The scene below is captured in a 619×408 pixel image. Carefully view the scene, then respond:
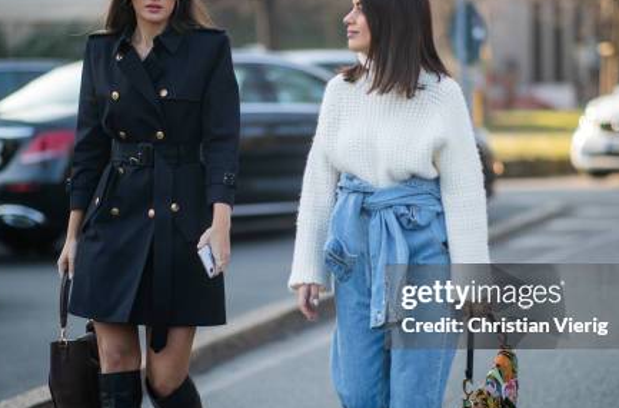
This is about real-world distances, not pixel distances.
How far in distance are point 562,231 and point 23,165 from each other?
5.19 m

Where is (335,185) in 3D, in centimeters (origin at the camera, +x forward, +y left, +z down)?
(434, -8, -5)

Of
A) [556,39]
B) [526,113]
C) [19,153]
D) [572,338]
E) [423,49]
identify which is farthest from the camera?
[556,39]

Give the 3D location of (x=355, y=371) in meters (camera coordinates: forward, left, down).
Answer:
(4.20, -0.13, 0.48)

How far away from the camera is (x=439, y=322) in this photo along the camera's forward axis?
4.19 m

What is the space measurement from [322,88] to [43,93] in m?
2.63

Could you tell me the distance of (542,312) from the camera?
4481mm

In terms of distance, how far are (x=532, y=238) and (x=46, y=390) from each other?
7.58 m

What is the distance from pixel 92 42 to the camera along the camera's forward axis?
4.62 m

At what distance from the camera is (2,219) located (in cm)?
1170

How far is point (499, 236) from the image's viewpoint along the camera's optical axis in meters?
13.3

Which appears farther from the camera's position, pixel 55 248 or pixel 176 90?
pixel 55 248

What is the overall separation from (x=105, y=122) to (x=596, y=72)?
48906mm

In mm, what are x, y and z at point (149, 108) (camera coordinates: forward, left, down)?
(4477, 486, -291)

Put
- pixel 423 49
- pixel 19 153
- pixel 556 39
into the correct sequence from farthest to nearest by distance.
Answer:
pixel 556 39 → pixel 19 153 → pixel 423 49

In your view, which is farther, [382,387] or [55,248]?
[55,248]

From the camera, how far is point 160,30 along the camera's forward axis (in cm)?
458

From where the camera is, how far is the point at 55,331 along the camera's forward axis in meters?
8.42

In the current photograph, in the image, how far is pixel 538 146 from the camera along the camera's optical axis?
86.2ft

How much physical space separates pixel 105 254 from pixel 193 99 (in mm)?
546

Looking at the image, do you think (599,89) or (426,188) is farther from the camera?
(599,89)

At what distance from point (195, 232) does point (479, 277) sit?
921 millimetres

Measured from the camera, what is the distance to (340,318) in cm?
422
